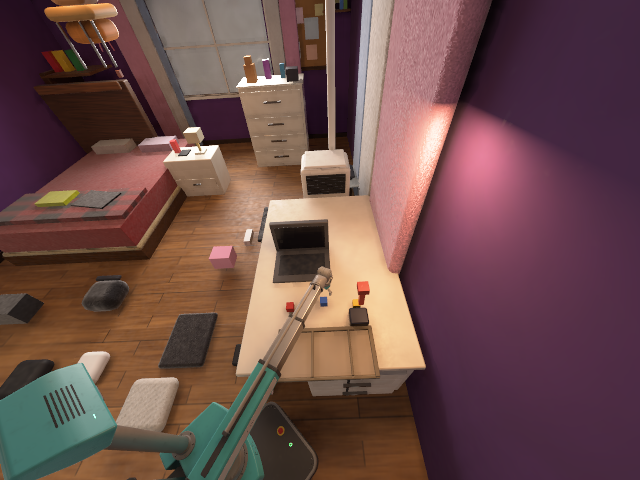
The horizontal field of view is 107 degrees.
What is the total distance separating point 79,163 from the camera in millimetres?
3716

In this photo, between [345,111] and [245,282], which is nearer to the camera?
[245,282]

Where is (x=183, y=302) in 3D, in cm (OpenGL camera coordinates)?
(-145.5, -66.6, -252.3)

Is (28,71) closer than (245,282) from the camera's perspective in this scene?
No

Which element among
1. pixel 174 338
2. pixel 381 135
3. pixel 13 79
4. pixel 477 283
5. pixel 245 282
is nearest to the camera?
pixel 477 283

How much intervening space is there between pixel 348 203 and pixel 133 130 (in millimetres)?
3919

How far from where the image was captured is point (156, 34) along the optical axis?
3721 mm

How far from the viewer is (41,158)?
3.574 meters

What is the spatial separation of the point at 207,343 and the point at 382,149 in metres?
2.248

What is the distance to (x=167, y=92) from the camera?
4286mm

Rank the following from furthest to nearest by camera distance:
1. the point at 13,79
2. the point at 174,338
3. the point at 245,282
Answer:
the point at 13,79 → the point at 245,282 → the point at 174,338

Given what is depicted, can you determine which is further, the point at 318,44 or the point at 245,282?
the point at 318,44

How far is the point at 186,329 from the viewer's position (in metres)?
2.254

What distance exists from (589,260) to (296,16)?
186.65 inches

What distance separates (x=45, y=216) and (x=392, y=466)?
4.211m

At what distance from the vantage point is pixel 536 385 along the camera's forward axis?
2.255 feet

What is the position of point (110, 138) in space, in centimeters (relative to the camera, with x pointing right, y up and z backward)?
(-350.1, 169.6, -395.5)

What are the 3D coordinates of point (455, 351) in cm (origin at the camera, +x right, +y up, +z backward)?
(64.3, -52.9, -112.3)

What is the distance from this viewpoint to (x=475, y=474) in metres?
1.011

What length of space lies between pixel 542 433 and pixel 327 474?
1478 millimetres

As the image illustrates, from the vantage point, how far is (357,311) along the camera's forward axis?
4.985ft

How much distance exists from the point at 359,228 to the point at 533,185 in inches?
58.72

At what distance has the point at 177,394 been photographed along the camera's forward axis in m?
1.941
